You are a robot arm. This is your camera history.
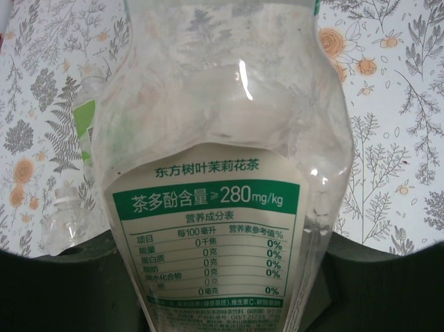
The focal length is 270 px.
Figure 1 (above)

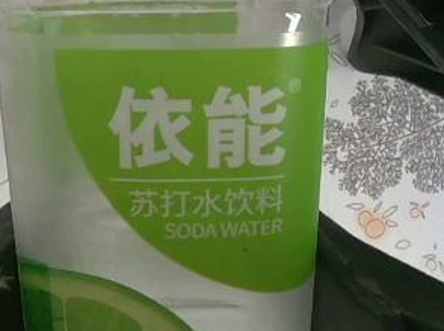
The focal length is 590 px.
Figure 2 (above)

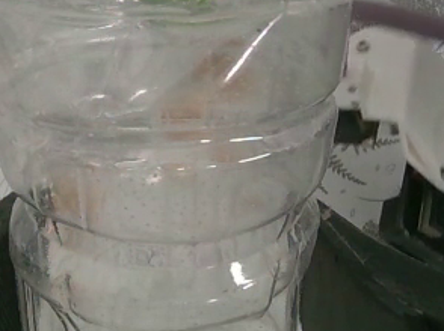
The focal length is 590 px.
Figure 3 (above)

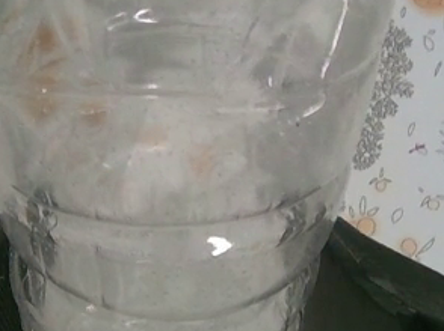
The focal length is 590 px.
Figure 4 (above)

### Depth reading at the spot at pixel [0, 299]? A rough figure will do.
~4 inches

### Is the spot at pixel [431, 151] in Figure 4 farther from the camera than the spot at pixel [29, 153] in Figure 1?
no

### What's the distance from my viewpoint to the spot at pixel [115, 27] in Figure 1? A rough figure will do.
~17 inches

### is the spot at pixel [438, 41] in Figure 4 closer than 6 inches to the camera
no

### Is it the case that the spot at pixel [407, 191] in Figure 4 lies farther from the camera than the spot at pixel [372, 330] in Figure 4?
yes

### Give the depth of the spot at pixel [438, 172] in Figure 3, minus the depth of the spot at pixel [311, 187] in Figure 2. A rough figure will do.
7 inches

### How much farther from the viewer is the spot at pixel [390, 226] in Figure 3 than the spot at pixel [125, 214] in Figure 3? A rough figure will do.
~7 inches

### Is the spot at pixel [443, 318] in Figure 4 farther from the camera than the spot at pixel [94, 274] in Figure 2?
no

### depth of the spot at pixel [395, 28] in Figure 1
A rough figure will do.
~12 inches

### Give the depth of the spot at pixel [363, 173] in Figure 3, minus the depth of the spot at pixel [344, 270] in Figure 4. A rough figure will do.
12 inches

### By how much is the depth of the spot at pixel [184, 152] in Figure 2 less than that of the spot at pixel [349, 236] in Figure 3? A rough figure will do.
1 inch

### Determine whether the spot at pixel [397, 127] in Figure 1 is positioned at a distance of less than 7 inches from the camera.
no

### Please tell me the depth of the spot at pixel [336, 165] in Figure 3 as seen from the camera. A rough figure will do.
~16 inches

